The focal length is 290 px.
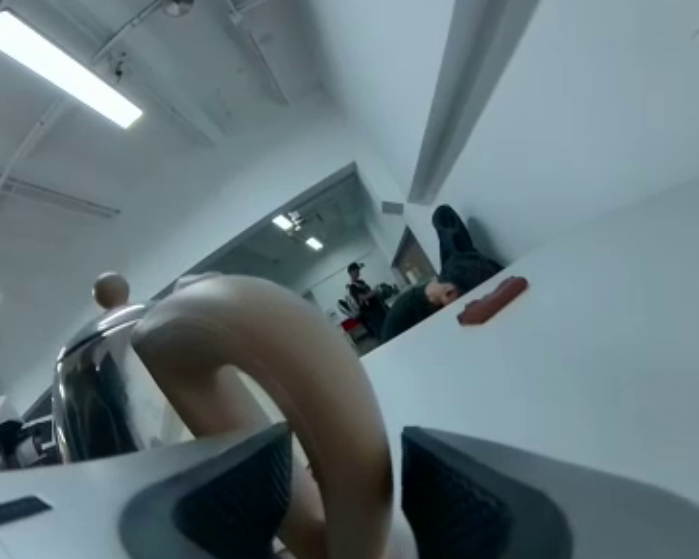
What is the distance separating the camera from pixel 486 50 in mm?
855

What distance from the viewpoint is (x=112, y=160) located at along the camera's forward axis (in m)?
2.419

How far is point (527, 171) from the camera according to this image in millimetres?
1083

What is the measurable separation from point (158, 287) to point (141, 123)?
5.698 feet

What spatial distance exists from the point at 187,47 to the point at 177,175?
148.7cm

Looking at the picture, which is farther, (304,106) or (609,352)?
(304,106)

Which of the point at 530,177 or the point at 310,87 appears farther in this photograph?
the point at 310,87

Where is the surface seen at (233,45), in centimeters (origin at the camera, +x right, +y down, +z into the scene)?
(-99.7, -203.3, 200.8)

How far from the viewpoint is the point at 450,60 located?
916 mm

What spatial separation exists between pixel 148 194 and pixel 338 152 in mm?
2301

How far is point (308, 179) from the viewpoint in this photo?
2.766 metres

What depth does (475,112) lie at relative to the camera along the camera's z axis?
1.165 m

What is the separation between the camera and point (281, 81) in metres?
2.462

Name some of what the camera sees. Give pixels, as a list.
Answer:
- handle (329,427)

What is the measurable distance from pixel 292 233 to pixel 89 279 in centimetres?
318.8

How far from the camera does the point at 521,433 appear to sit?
0.163 metres

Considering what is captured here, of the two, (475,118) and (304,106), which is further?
(304,106)

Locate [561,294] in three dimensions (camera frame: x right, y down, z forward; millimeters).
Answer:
(290, 21, 348)
